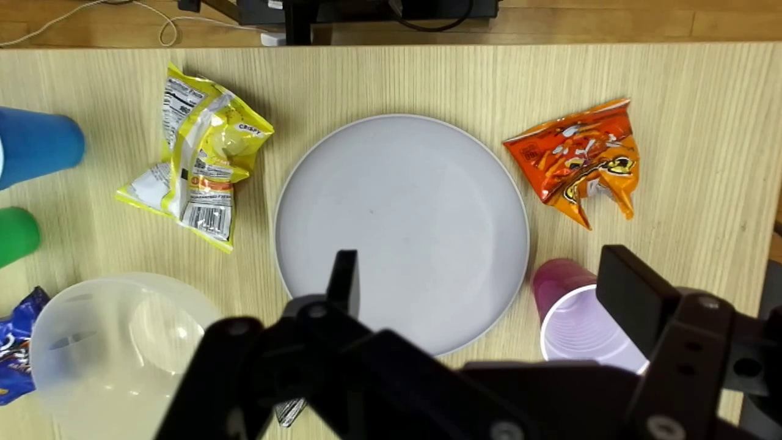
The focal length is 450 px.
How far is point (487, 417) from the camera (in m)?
0.07
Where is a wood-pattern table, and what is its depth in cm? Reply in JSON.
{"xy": [397, 79], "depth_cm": 44.3}
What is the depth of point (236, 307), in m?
0.51
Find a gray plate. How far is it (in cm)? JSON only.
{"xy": [400, 208], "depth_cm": 46.6}
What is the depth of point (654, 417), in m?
0.07
